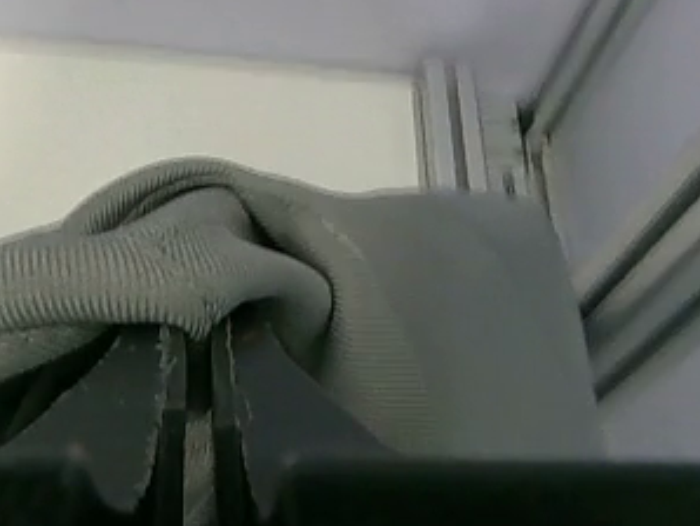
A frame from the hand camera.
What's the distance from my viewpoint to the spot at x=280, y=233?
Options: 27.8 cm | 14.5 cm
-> 14.5 cm
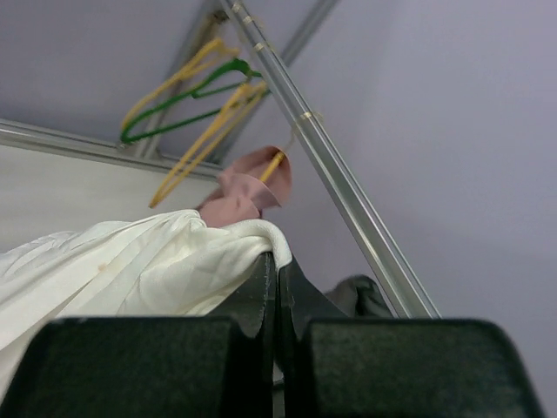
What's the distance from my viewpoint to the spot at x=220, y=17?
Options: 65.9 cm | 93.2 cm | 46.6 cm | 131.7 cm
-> 65.9 cm
